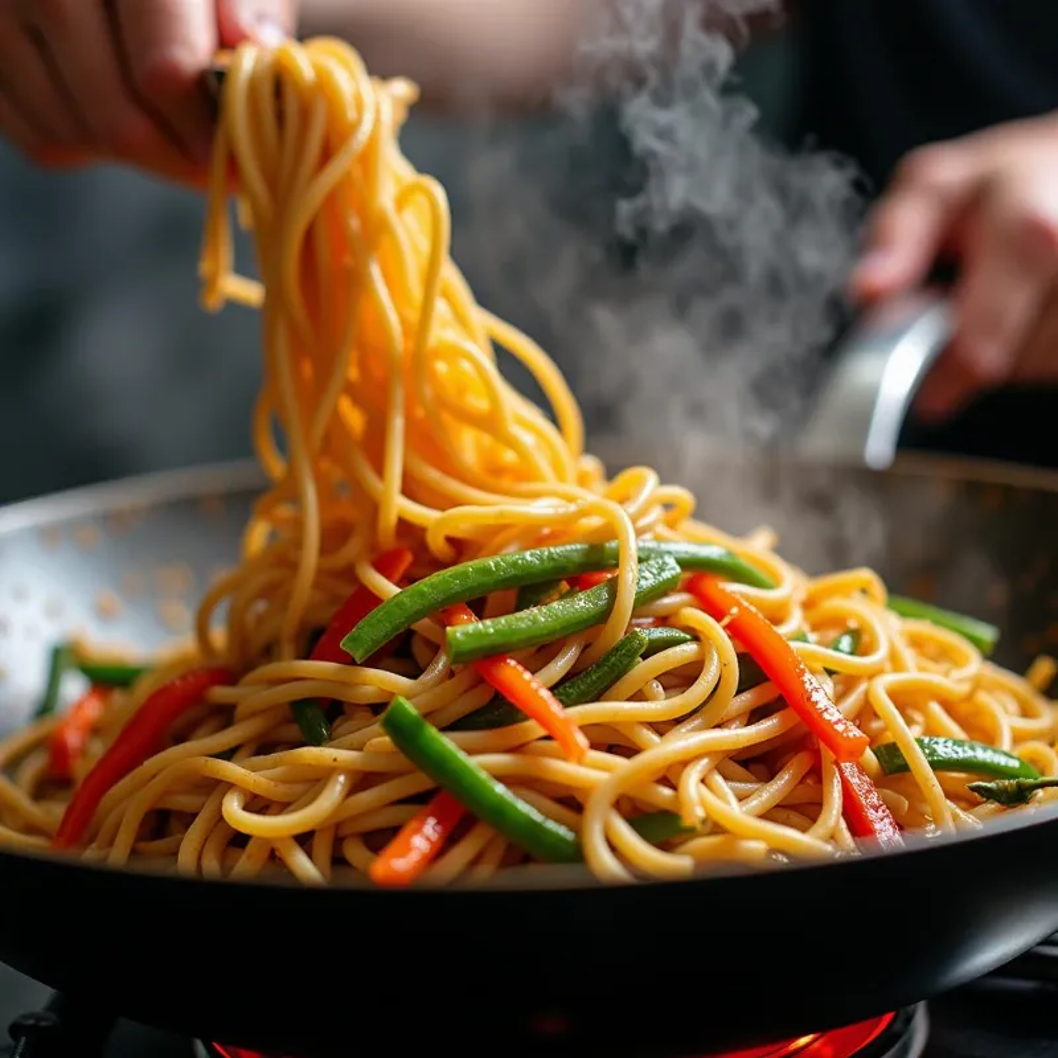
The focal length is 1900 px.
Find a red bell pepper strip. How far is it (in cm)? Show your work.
Location: (782, 668)
Opposite edges: (697, 574), (860, 757)
Span in pixels = √((860 − 697)² + (757 − 574)²) = 245 px
Actual span ≈ 5.2 cm
Distance from the camera = focal length × actual span ÷ span in pixels = 1900 × 5.2 ÷ 245 = 40.3 cm
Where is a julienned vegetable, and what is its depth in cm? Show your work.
Location: (524, 575)
Opposite edges: (349, 631), (730, 552)
Span in pixels = √((730 − 349)² + (631 − 552)²) = 389 px
Actual span ≈ 8.2 cm
Distance from the camera = focal length × actual span ÷ span in pixels = 1900 × 8.2 ÷ 389 = 40.1 cm
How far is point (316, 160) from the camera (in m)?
0.437
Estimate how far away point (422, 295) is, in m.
0.449
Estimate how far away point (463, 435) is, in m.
0.455
